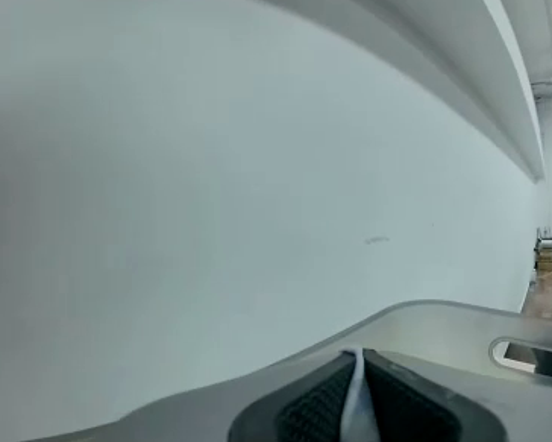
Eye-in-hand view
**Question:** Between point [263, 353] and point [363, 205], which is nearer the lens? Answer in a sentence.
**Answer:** The closer one is point [263, 353].

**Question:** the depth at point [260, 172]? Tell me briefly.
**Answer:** 209 millimeters, roughly.

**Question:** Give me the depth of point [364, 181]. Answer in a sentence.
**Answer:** It's about 268 millimeters away.

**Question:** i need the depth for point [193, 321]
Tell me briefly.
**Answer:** Somewhere near 180 millimeters.

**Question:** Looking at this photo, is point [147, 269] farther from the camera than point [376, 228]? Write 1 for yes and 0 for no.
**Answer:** 0

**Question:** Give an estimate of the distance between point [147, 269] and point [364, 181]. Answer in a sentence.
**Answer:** The distance is about 241 millimeters.

